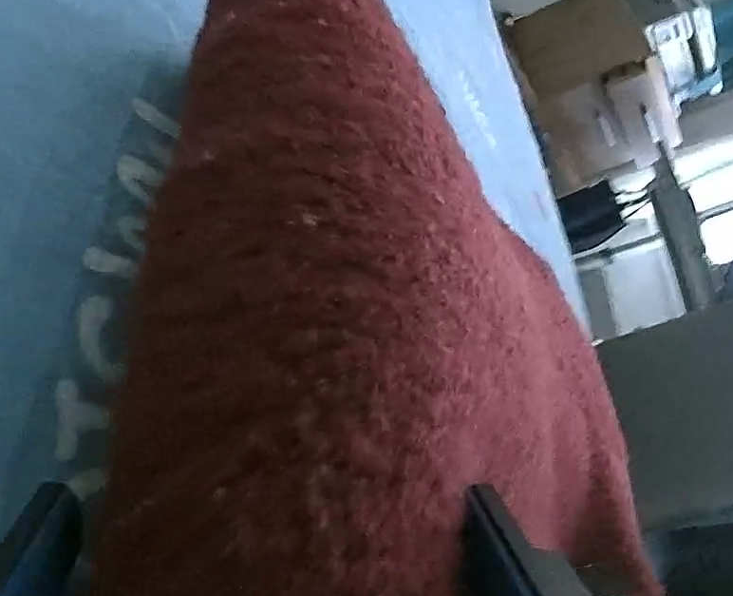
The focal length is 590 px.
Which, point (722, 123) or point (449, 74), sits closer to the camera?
point (449, 74)

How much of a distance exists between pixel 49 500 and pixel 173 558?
1.11 inches

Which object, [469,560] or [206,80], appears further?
[206,80]

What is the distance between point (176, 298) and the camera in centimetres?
11.4

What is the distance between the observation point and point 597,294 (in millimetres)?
2138

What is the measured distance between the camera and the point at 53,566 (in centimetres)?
8.8

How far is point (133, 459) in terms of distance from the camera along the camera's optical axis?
0.10 m

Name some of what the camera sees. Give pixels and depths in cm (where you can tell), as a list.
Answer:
- folded dark red fleece garment [334, 358]
- grey chair [723, 414]: 107.0 cm

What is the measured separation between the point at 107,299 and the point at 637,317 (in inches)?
86.39

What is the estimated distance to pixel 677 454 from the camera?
3.632 feet

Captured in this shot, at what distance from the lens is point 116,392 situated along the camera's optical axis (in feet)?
0.45

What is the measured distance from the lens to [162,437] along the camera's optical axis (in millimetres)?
101

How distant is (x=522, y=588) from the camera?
88mm

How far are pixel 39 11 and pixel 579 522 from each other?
30.3 centimetres

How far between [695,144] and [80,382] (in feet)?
7.85

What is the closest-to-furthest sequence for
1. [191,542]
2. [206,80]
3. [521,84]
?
[191,542]
[206,80]
[521,84]

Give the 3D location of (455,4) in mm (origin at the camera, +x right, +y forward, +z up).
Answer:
(141, 767, 417)

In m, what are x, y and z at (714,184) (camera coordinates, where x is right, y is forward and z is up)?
(1.422, 2.051, 0.460)
